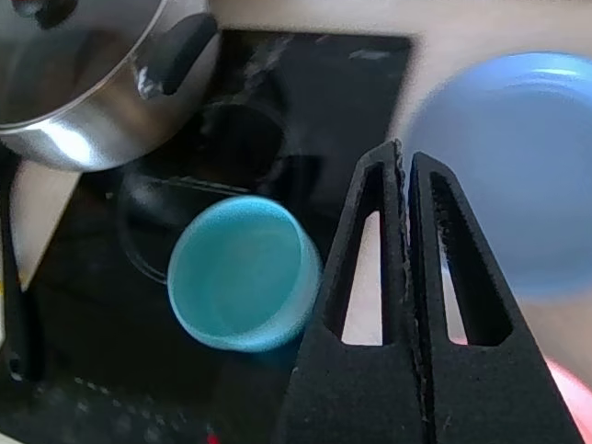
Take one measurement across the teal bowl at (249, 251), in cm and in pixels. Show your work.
Actual span: about 11.5 cm
Edge pixels: (226, 350), (262, 197)
Span in pixels = sqrt((262 - 226)^2 + (350 - 197)^2) = 157 px
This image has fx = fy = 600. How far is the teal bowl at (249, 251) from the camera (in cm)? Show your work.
Distance = focal length * actual span / span in pixels = 600 * 11.5 / 157 = 43.9 cm
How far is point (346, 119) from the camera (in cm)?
53.0
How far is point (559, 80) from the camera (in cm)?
47.9
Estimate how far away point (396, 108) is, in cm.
51.5
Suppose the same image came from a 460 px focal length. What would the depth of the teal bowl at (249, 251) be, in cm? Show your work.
Distance = focal length * actual span / span in pixels = 460 * 11.5 / 157 = 33.7 cm
